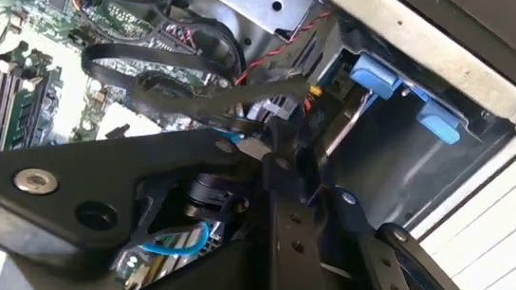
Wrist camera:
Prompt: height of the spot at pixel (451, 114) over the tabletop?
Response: 14.4 centimeters

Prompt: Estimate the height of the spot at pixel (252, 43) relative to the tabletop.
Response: 0.0 centimeters

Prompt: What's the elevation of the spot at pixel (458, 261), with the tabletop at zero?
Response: 0.0 centimeters

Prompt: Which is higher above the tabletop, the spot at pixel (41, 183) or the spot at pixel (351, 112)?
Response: the spot at pixel (41, 183)

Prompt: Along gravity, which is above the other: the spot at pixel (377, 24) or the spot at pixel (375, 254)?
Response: the spot at pixel (375, 254)

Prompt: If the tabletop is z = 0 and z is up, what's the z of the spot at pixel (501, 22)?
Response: 16.0 centimeters

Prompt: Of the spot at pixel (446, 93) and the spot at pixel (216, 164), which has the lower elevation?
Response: the spot at pixel (446, 93)

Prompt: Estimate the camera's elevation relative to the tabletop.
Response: 28.2 centimeters

